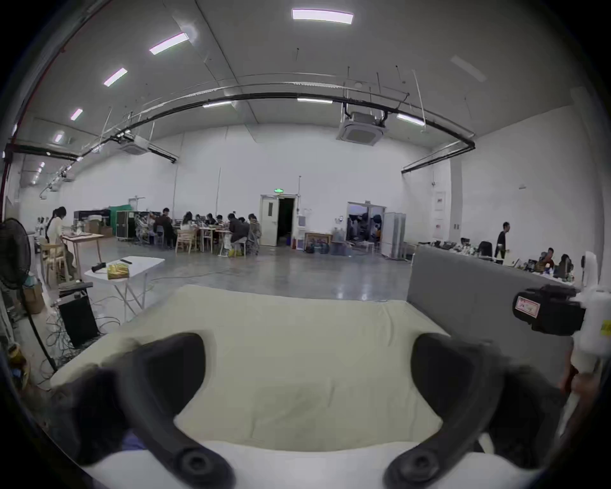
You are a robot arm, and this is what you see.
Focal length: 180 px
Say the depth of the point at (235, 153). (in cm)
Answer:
660.7 cm.
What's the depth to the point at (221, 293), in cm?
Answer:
131.6 cm.
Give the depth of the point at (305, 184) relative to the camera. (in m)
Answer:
6.835 m.
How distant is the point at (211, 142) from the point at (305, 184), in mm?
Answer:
4673 mm.
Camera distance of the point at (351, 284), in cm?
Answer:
342.5 cm.
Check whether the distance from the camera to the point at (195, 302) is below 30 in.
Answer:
No.
